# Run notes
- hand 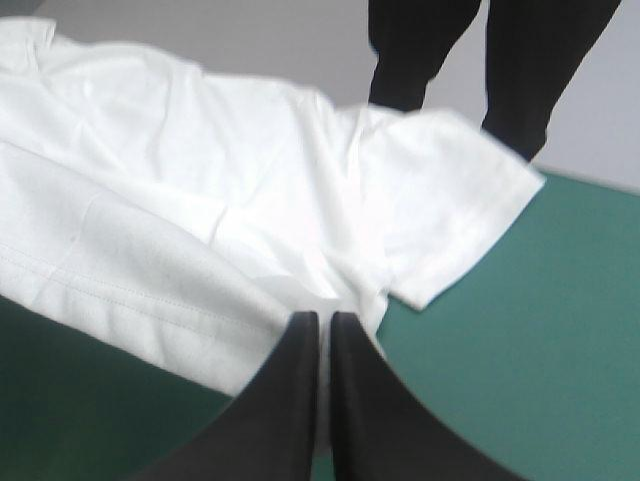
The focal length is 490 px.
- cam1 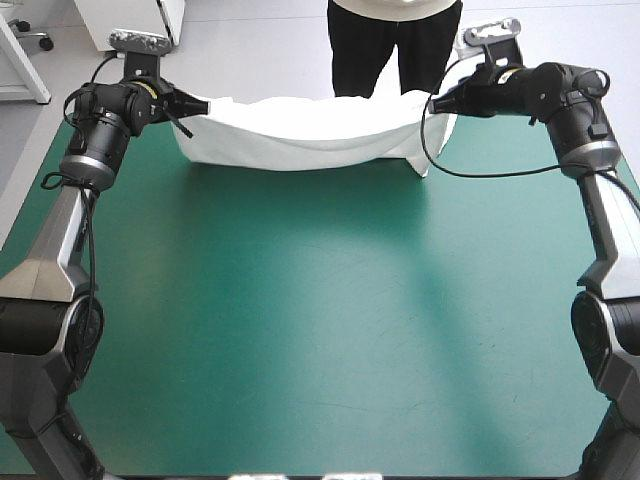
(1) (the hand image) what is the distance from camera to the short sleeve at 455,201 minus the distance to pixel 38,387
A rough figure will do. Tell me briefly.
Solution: Looks like 6 cm.
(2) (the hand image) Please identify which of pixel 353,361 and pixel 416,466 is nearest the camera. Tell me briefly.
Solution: Pixel 416,466 is the nearer one.
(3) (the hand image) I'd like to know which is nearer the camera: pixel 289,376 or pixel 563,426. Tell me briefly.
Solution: Pixel 289,376.
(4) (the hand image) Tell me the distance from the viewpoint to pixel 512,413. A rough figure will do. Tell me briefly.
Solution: I'd say 33 cm.
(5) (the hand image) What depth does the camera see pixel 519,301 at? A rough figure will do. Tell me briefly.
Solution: It's about 37 cm away.
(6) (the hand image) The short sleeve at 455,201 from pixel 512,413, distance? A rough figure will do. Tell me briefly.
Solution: Roughly 17 cm.
